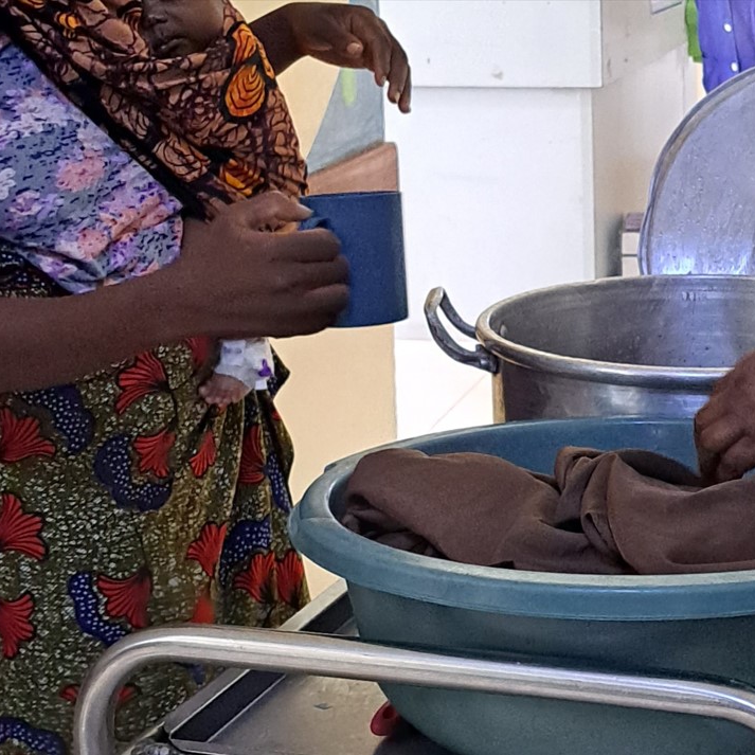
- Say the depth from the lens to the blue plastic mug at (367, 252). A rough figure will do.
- 72 inches
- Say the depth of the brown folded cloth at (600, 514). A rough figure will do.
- 58 inches
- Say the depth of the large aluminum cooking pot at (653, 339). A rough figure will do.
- 84 inches
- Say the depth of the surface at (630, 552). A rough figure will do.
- 56 inches
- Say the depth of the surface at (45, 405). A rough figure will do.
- 75 inches
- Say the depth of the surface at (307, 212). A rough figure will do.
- 71 inches
